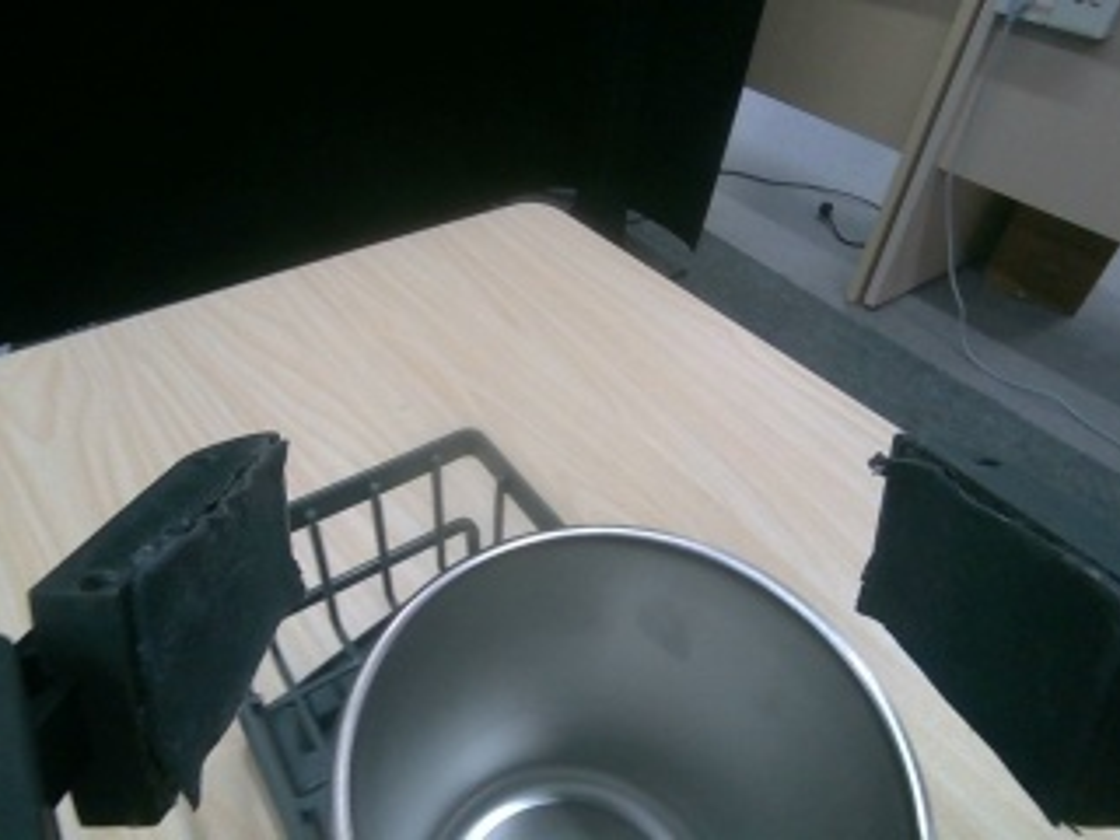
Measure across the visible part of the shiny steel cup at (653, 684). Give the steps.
True size ≈ 8.3 cm
Endpoints: (355, 684), (876, 684)
Apparent size = 876 - 355 = 521 px
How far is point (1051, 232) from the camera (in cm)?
167.4
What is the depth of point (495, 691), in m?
0.154
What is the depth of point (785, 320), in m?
1.652
